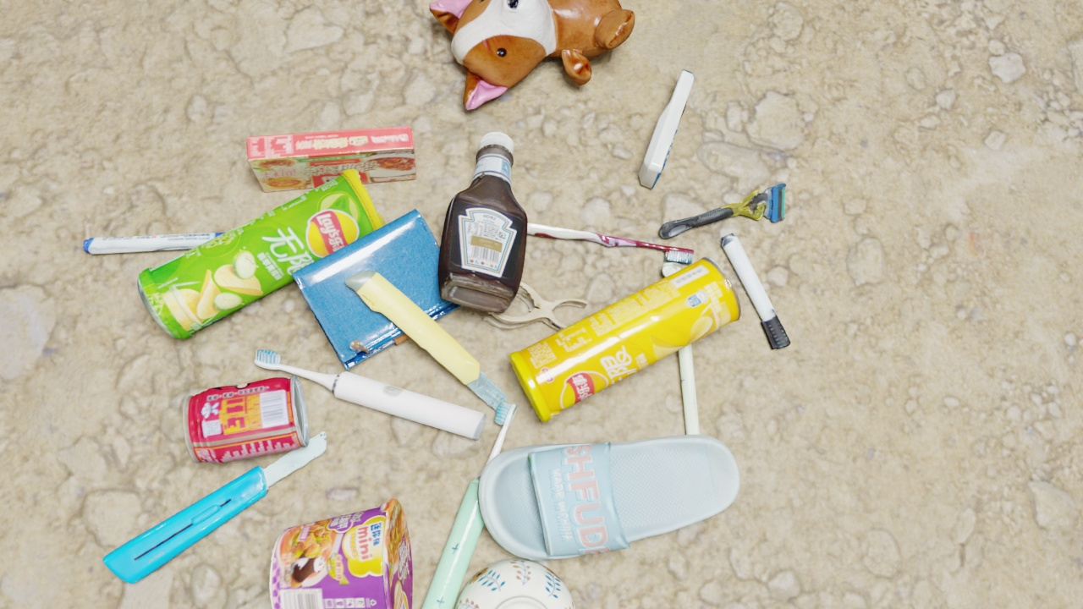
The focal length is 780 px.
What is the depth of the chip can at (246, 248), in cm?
72.2
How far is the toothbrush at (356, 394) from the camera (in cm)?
72.1
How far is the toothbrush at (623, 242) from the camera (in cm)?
79.8
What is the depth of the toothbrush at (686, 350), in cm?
77.3
